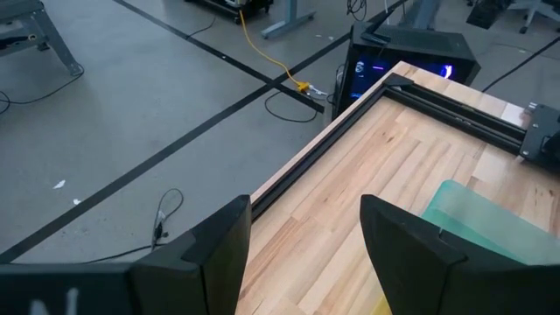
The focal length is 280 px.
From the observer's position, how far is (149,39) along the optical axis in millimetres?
2600

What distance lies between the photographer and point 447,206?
484mm

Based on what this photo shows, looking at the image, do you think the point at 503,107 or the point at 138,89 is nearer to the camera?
the point at 503,107

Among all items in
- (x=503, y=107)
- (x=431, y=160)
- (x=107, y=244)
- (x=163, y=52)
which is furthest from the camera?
(x=163, y=52)

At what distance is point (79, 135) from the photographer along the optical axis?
1760 mm

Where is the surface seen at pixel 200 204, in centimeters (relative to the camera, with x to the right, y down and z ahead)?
(-42.0, 22.8, 145.9)

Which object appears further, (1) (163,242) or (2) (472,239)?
(1) (163,242)

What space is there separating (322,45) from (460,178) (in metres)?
2.449

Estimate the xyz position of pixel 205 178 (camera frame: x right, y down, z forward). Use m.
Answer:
(-0.428, 0.099, 1.573)

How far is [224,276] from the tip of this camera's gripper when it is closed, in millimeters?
46

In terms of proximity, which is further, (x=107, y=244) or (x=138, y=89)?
(x=138, y=89)

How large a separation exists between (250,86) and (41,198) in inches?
57.31

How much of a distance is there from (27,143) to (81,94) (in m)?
0.509

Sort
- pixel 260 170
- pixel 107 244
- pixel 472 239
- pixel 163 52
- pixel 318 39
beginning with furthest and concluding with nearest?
pixel 318 39
pixel 163 52
pixel 260 170
pixel 107 244
pixel 472 239

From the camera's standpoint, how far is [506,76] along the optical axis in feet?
7.892

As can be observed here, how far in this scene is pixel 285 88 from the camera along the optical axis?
2189 millimetres

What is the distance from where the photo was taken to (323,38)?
9.199 feet

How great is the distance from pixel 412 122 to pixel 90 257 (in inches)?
55.73

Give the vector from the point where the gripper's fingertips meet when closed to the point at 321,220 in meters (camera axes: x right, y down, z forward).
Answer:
(0.056, 0.083, 0.368)

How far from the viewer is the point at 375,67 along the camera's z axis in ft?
4.259

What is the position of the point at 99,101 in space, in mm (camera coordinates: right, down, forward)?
(-1293, -418, 1984)

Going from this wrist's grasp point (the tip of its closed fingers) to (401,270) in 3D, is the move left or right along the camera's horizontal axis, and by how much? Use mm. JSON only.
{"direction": "right", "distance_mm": 23}

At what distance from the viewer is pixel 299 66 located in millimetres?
2444

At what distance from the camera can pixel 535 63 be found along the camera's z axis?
2.580 metres

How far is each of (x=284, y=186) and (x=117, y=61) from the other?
242.9 cm

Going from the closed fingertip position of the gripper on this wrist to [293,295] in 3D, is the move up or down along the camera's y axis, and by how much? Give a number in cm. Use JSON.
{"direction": "down", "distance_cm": 17.2}

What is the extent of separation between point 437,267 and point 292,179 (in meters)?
0.460
